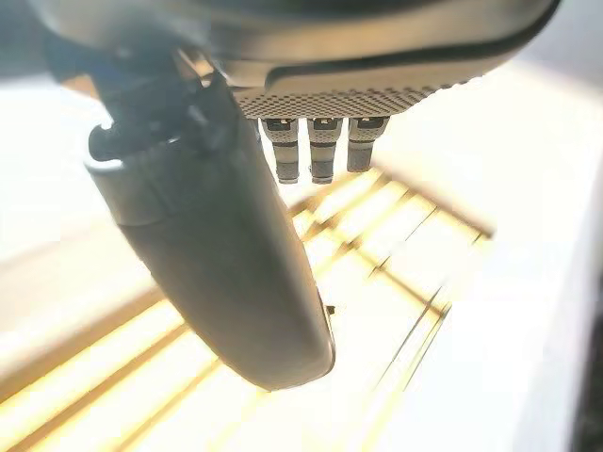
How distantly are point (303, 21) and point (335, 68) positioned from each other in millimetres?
11

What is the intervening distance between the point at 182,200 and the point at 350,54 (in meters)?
0.040

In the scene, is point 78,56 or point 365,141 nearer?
point 78,56

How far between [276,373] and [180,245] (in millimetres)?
53

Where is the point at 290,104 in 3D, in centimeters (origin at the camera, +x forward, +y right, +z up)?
(7.4, -0.3, 3.4)

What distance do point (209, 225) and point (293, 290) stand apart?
2.9 cm

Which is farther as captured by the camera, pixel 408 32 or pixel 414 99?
pixel 414 99

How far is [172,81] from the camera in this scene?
1.77 inches

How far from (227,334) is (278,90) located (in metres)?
0.060

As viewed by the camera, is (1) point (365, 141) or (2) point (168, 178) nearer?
(2) point (168, 178)

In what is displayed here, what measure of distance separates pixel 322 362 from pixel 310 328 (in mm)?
16

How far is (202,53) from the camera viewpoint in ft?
0.151

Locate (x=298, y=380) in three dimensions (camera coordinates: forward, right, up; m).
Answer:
(0.090, -0.001, -0.047)

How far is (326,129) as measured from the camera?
0.135m

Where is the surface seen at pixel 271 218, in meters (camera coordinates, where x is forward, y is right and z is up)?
(0.061, -0.006, 0.003)

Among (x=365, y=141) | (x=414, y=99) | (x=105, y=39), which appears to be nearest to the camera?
(x=105, y=39)

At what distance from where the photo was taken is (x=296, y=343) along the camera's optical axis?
0.081 m

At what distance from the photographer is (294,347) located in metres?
0.081

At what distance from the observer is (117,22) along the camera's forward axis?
40 millimetres

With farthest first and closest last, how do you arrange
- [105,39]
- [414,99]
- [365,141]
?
1. [365,141]
2. [414,99]
3. [105,39]

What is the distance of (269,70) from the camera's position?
0.055m

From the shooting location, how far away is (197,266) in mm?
58

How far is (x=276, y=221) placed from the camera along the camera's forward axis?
0.062 meters
